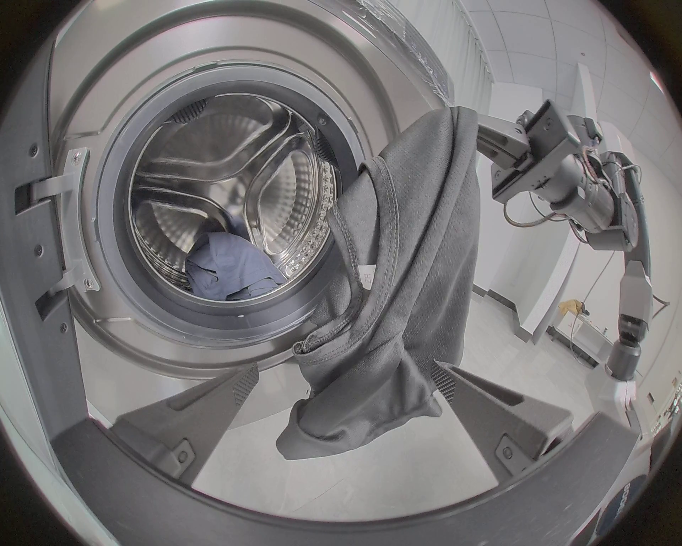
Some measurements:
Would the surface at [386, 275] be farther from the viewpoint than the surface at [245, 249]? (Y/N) N
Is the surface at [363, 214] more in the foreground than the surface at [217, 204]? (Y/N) Y
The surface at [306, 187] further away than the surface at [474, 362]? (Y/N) N
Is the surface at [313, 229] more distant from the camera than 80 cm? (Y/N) N
